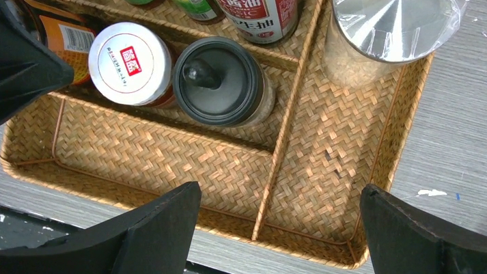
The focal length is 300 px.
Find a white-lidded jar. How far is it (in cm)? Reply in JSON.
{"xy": [130, 57], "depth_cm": 22.0}
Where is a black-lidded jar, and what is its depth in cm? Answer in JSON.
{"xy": [221, 83], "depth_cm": 20.1}
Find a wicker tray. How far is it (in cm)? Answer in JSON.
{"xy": [322, 143], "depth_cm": 31.2}
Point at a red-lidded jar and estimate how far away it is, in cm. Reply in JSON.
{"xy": [259, 8], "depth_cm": 19.7}
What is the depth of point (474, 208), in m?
0.309
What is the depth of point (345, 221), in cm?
31.8
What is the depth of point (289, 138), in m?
0.313
